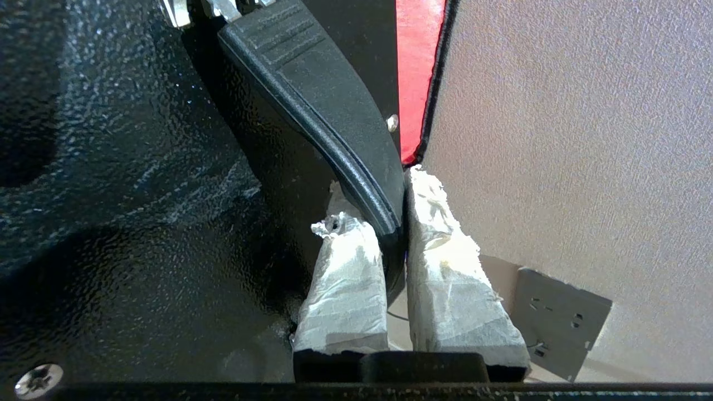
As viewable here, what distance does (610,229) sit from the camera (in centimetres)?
31.6

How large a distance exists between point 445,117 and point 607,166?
138mm

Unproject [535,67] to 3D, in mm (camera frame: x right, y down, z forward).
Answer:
(135, -103, 270)

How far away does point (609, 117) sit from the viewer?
0.865ft

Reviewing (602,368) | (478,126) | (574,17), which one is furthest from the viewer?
(602,368)

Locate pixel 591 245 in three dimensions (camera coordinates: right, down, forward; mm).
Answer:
(221, 41, 336)

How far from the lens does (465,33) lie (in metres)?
0.282

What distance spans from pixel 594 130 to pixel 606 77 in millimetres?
41

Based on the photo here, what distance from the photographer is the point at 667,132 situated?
0.818 ft

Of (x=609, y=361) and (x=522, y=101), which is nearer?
(x=522, y=101)

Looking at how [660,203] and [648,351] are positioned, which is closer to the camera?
[660,203]

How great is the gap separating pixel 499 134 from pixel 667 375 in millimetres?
323

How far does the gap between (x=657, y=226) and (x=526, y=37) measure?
0.190 metres

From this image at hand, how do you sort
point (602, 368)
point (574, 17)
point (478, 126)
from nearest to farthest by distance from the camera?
point (574, 17) < point (478, 126) < point (602, 368)

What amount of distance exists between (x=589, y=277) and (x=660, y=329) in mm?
82

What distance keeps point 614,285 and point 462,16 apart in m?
0.292

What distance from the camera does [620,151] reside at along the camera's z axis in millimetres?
274

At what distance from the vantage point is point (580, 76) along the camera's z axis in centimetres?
25.8

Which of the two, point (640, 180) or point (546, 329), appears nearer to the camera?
point (640, 180)

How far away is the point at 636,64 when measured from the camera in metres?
0.236

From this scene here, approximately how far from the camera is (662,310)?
33.6 cm

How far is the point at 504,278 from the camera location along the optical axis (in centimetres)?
42.3

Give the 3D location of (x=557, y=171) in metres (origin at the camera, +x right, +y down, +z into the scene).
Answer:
(0.174, -0.027, 0.310)
